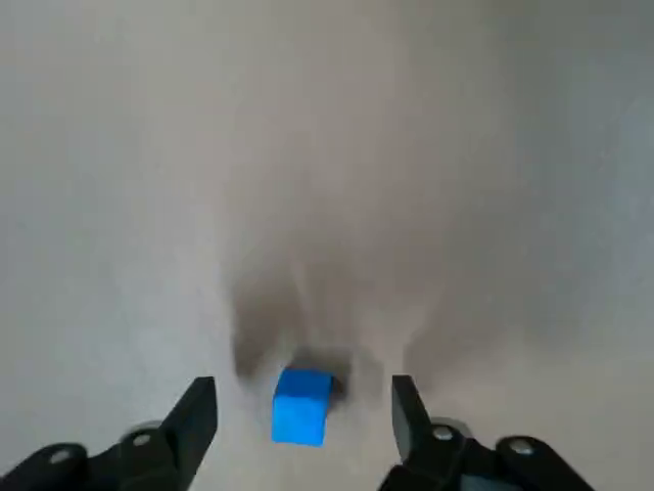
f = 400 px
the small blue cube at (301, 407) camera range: 5.3 inches
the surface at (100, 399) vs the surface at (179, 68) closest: the surface at (179, 68)
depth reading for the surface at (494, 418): 6.1 inches
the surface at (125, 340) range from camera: 6.5 inches
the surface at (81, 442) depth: 6.9 inches
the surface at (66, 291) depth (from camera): 6.4 inches
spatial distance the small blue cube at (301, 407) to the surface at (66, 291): 4.3 inches
